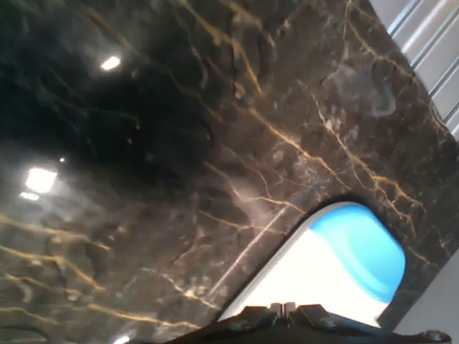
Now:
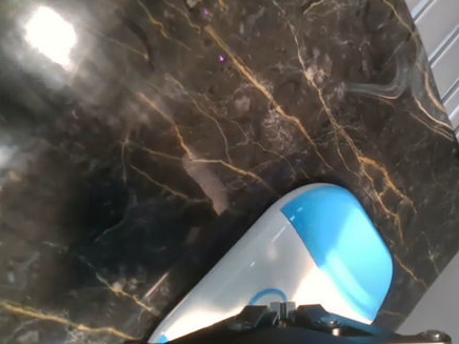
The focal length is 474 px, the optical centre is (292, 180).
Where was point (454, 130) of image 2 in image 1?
[457, 142]
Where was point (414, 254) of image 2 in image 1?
[426, 243]
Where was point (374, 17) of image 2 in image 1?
[380, 73]
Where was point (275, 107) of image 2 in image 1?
[302, 153]
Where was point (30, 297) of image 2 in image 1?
[131, 306]
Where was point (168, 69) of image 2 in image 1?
[224, 143]
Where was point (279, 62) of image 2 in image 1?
[305, 122]
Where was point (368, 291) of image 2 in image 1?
[382, 281]
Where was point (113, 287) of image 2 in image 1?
[186, 293]
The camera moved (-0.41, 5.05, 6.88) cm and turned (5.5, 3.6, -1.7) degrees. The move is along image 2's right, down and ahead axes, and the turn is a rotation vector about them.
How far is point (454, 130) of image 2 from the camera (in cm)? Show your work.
Match in image 1: (457, 142)
Lens distortion: small
Without the rotation = (457, 142) rotated by (-5.5, -3.6, 1.7) degrees = (424, 192)
Disparity in y = 192 − 130 = 62 px
Pixels from centre = 192 − 180 = 12 px
Depth = (focal length × move down − pixels from centre × move ahead) ÷ disparity = (474 × 5.05 − 12 × 6.88) ÷ 62 = (2393.7 − 82.56) ÷ 62 = 2311.14 ÷ 62 = 37.3 cm
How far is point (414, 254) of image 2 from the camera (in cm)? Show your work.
Match in image 1: (426, 243)
Lens distortion: small
Without the rotation = (426, 243) rotated by (-5.5, -3.6, 1.7) degrees = (394, 292)
Disparity in y = 292 − 254 = 38 px
Pixels from centre = 292 − 180 = 112 px
Depth = (focal length × move down − pixels from centre × move ahead) ÷ disparity = (474 × 5.05 − 112 × 6.88) ÷ 38 = (2393.7 − 770.56) ÷ 38 = 1623.14 ÷ 38 = 42.7 cm
